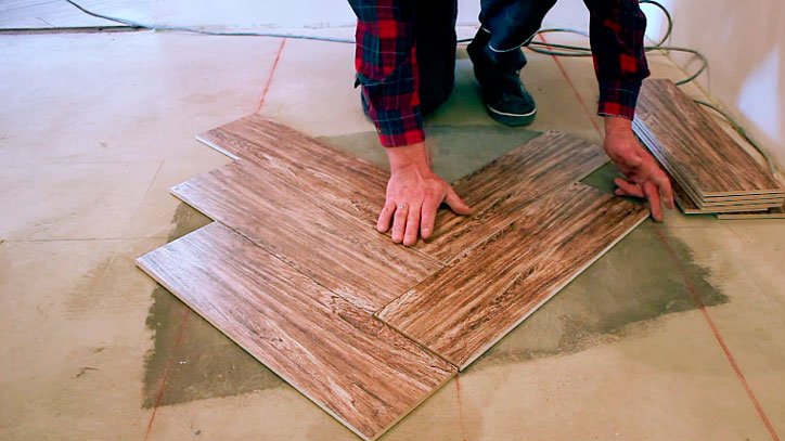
Q: Relative to the camera, is the wood-look tile plank at column 300, row 329 farther off than the stack of tiles at column 702, row 155?
[a] No [b] Yes
A: [a]
Q: Tell me how far into the scene the dark sneaker at column 500, row 88 sits, measured from the camera.
[a] 56 inches [b] 23 inches [c] 36 inches
A: [a]
Q: depth from camera for point column 298, row 380
[a] 73 inches [b] 35 inches
A: [b]
Q: For point column 610, row 260 and point column 185, row 100, which is farther from the camera?
[a] point column 185, row 100 [b] point column 610, row 260
A: [a]
Q: Depth estimate for point column 48, row 319, please.
[a] 76 inches [b] 151 inches [c] 38 inches [d] 19 inches
A: [c]
